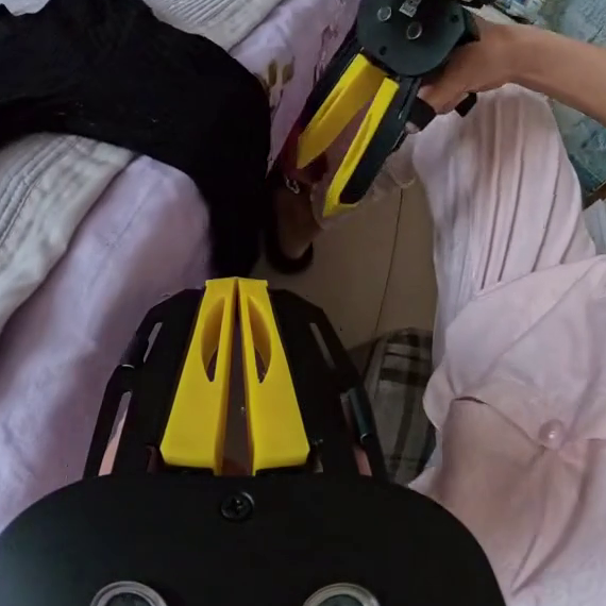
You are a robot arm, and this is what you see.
What's the distance from my viewpoint to the spot at (297, 318)? Answer in centimetres. No need to be exact. Digits only.
Answer: 10
In terms of distance to the camera, which is greater: the spot at (136, 160) or the spot at (394, 434)?
Answer: spot at (394, 434)
What distance separates the spot at (183, 197) from the camera? Answer in centimetres. No need to be exact. Digits only.
Answer: 15
